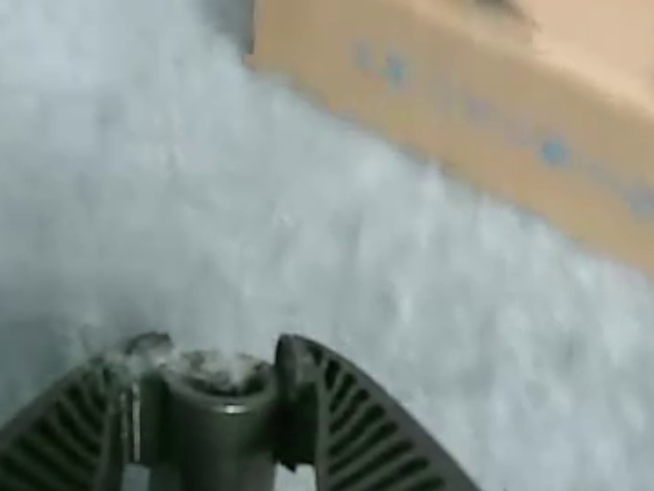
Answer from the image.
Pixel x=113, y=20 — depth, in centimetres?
about 25.6 cm
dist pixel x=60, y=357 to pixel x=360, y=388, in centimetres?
about 10.6 cm
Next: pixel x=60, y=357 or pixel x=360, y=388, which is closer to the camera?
pixel x=360, y=388
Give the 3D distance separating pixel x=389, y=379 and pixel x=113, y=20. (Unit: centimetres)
about 14.5 cm
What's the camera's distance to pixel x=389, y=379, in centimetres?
about 19.8 cm
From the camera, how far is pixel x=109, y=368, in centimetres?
about 11.2 cm
